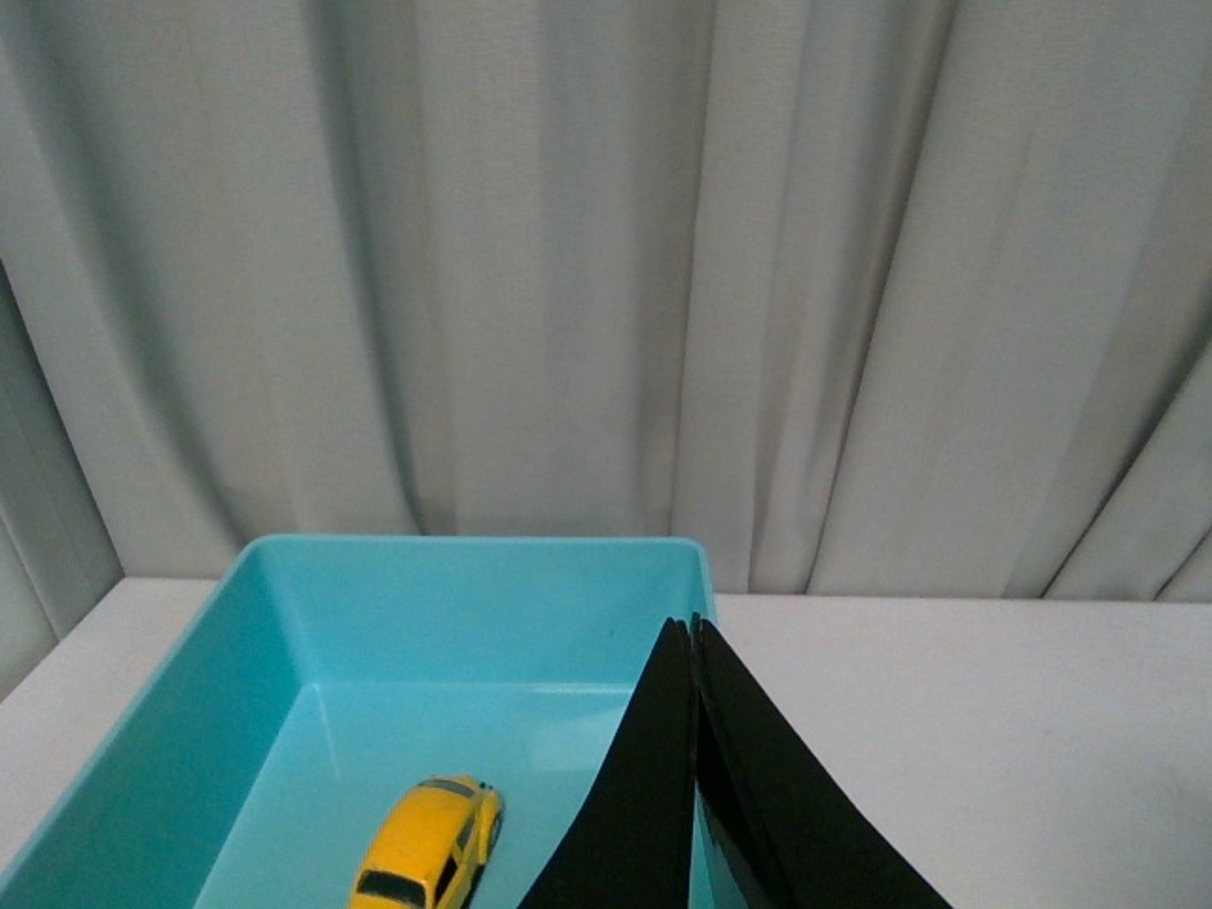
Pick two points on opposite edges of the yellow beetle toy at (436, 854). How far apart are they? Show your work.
Physical size: about 5.0 cm
Opposite edges: (379, 828), (481, 875)
Size in the image = sqrt((481 - 379)^2 + (875 - 828)^2) = 112 px
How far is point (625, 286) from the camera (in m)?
0.41
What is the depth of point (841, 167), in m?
0.37
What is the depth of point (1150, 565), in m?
0.49
